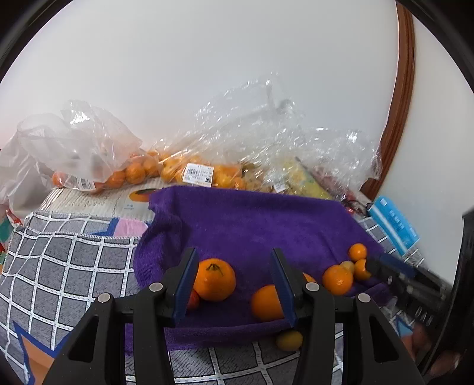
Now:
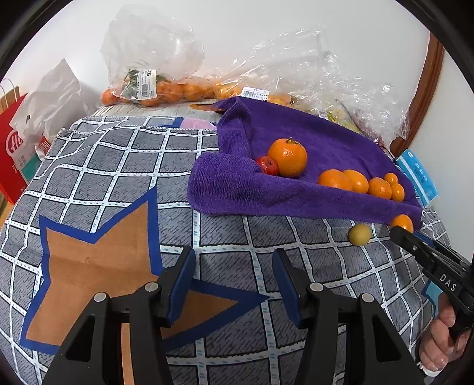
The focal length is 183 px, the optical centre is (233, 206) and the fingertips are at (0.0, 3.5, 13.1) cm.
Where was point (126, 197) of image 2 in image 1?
[70, 320]
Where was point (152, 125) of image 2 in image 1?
[88, 233]
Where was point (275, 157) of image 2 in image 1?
[197, 289]
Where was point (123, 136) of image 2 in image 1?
[62, 249]
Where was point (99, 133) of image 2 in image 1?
[45, 238]
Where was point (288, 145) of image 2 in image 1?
[209, 274]
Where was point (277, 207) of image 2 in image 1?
[197, 342]
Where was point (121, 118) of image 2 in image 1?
[64, 216]
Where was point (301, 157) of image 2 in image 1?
[227, 282]
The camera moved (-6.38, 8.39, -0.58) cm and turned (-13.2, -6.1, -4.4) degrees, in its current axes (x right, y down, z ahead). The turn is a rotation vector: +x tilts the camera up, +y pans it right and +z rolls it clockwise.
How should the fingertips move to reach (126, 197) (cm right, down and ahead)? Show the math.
Match in image 1: (70, 320)
Lens distortion: too large to triangulate
Depth: about 13.9 cm
Right of the camera: about -9.3 cm
Down from the camera: about -0.8 cm
Offset = (right, down, depth) - fingertips = (-9.3, -0.8, 13.9) - (0.0, 3.5, 13.1) = (-9.3, -4.3, 0.8) cm
Between the fingers? no
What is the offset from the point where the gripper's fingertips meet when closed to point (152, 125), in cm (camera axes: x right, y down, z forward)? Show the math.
Match in image 1: (88, 233)
Lens distortion: too large to triangulate
Depth: about 21.1 cm
Right of the camera: about -10.9 cm
Down from the camera: about -10.8 cm
Offset = (right, down, depth) - fingertips = (-10.9, -10.8, 21.1) - (0.0, 3.5, 13.1) = (-10.9, -14.3, 8.0) cm
Between the fingers? no
